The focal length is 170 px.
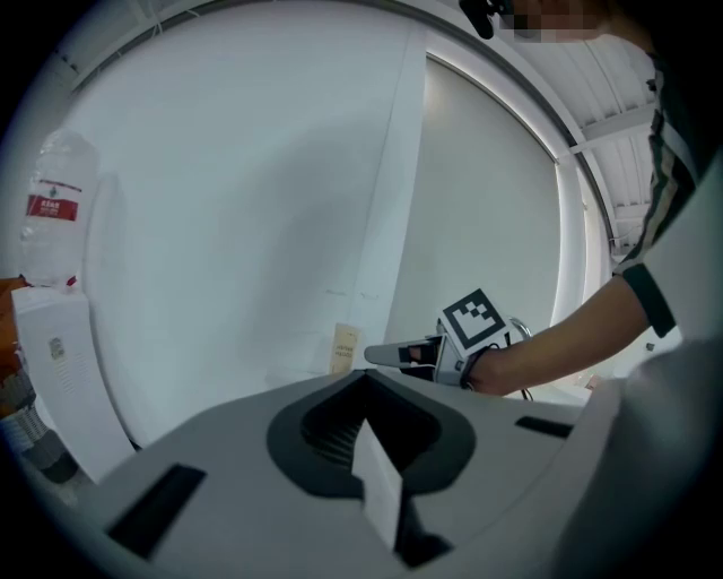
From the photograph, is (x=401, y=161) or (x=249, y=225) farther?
(x=401, y=161)

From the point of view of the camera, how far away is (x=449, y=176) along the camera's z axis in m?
0.56

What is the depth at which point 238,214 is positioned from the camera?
0.31m

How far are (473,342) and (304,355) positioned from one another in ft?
1.09

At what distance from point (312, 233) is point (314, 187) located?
107 millimetres

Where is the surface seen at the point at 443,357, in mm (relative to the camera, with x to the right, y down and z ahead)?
(90, 77, 172)

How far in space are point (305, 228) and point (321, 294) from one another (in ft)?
0.47

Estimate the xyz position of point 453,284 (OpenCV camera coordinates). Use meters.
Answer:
(0.341, -0.017, 0.596)

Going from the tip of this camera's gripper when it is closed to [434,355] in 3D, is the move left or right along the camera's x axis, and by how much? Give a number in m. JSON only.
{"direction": "right", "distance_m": 0.082}

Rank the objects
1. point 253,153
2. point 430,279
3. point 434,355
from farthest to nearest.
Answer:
point 430,279
point 253,153
point 434,355

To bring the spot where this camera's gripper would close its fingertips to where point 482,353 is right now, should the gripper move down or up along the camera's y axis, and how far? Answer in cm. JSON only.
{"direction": "down", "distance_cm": 2.1}

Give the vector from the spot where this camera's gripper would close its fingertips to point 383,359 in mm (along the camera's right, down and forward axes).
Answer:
(22, 48, 124)

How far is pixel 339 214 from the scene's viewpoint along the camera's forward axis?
1.154 feet

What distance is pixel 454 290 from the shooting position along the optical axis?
1.966ft

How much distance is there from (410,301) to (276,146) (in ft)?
1.92

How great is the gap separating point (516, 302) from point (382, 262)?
829mm

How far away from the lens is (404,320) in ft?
1.85

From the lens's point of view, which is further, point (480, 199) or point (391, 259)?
point (480, 199)

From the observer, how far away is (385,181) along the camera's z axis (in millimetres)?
365

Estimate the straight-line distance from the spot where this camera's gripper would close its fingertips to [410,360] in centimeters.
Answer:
12.4

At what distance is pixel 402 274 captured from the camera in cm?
54.8

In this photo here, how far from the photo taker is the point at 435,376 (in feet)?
0.57

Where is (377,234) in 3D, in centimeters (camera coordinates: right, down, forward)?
(3.4, -12.2, 37.2)

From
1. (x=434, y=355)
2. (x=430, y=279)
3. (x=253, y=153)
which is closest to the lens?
(x=434, y=355)

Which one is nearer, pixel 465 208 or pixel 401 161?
pixel 401 161

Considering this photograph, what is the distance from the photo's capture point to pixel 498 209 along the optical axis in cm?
63.1

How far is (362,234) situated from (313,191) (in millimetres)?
144
